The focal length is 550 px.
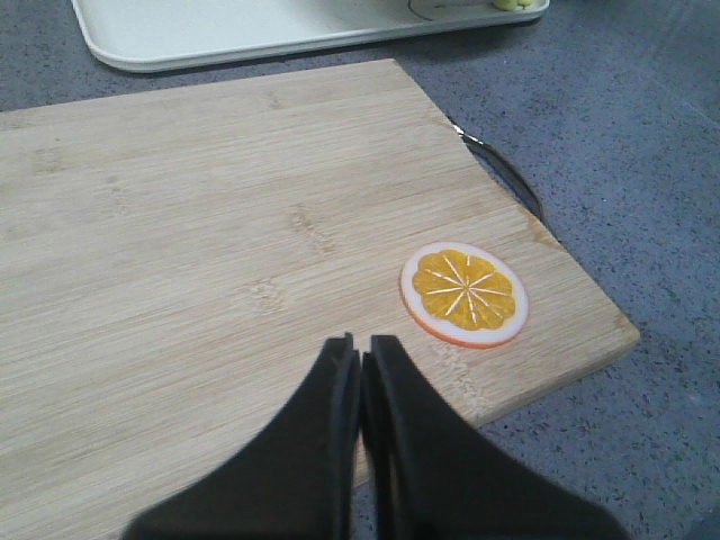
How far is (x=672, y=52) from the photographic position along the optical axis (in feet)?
1.570

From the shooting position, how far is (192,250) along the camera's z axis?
24.9cm

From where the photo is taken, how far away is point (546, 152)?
36.1cm

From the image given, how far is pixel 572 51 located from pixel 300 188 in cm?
29.7

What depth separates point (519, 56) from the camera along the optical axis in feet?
1.443

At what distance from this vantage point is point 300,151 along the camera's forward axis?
30.4cm

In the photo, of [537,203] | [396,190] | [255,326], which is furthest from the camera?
[537,203]

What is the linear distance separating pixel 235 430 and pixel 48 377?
0.071m

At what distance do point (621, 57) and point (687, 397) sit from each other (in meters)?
0.313

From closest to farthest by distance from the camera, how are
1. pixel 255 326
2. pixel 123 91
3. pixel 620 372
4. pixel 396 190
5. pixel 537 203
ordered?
pixel 255 326 < pixel 620 372 < pixel 396 190 < pixel 537 203 < pixel 123 91

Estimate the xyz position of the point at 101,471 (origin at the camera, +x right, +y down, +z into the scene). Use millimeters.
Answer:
(-86, 75, 184)

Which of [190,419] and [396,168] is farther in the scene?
[396,168]

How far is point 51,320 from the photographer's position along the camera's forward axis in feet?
0.712

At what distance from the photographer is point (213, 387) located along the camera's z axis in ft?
0.683

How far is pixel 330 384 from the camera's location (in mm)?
99

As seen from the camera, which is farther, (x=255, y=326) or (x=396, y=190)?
(x=396, y=190)

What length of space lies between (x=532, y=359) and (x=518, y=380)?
0.045 feet

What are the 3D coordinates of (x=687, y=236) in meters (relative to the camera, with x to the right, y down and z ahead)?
(0.191, -0.005, 0.325)

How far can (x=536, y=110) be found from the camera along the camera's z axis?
1.285ft

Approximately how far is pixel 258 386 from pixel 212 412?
19mm

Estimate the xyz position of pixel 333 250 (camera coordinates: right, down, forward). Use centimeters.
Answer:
(-1.3, 0.3, 26.0)

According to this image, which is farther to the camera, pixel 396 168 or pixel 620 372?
pixel 396 168

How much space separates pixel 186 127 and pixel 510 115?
0.217 meters
